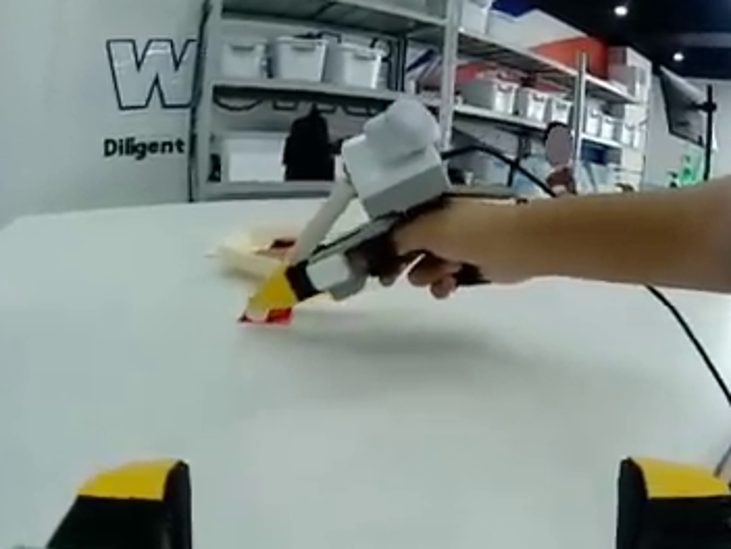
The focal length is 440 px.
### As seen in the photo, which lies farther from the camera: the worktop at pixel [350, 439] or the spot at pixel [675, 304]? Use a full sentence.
Out of the worktop at pixel [350, 439] and the spot at pixel [675, 304], the one further from the camera is the spot at pixel [675, 304].

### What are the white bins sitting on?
Metal shelves

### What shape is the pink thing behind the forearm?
Round

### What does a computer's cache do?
It keeps frequently used data close at hand so it can be accessed faster.

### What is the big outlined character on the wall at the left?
The letter W

